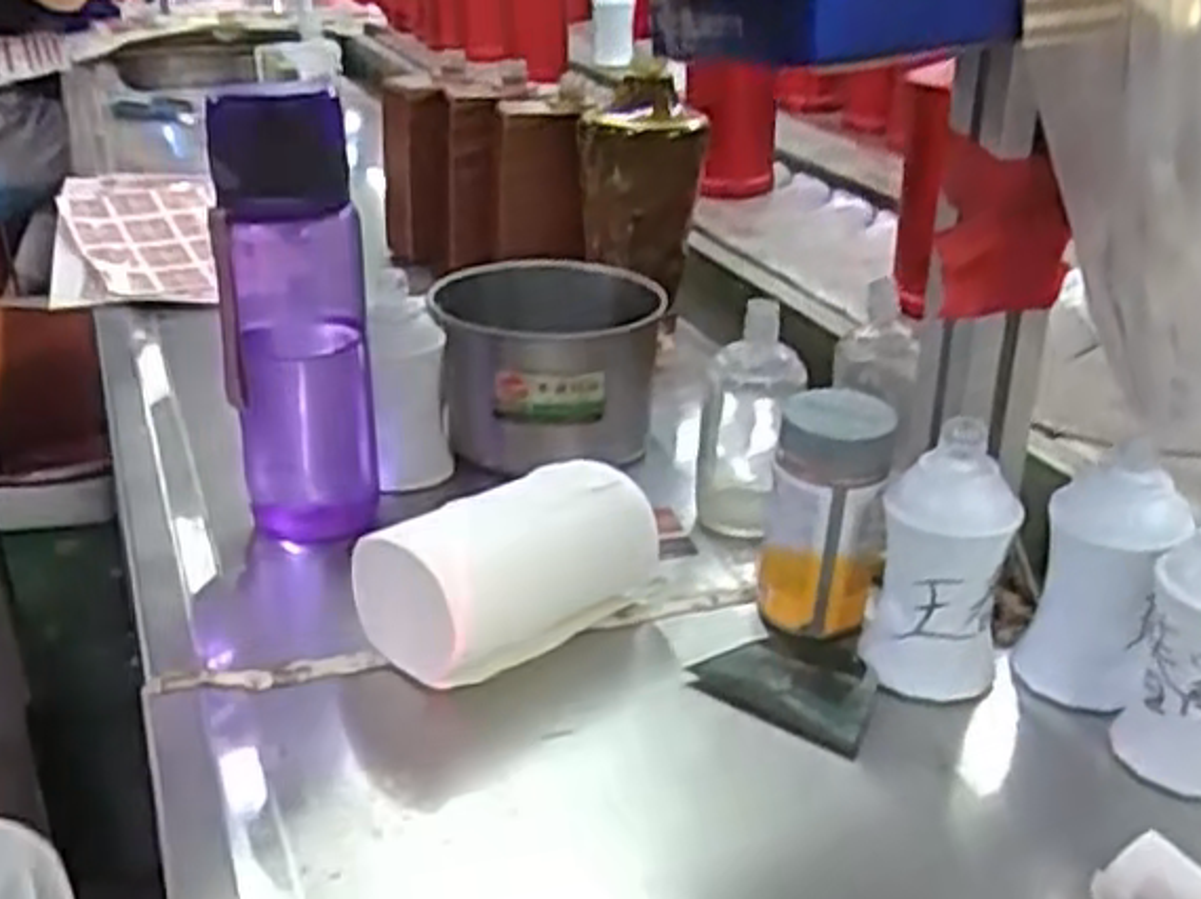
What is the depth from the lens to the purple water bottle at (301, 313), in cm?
65.8
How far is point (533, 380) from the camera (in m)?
0.743
